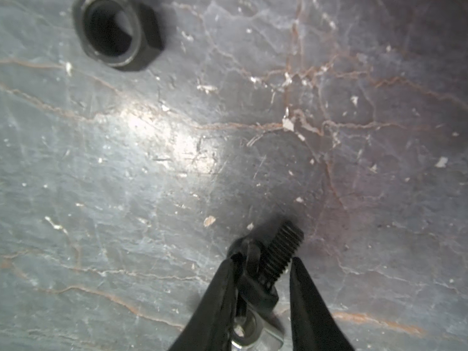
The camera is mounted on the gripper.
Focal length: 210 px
Which side of the lone black nut at (x=116, y=25), left or right from the camera's view, can a gripper come in from sideways with no risk of bumping the black wing-headed screw at (x=282, y=250)?
[a] right
[b] left
=> [b]
Which side of the frame, right or left, would you cut away to lose the silver nut at (x=254, y=329) while keeping the lone black nut at (x=116, y=25)?
[a] right
[b] left
=> [a]
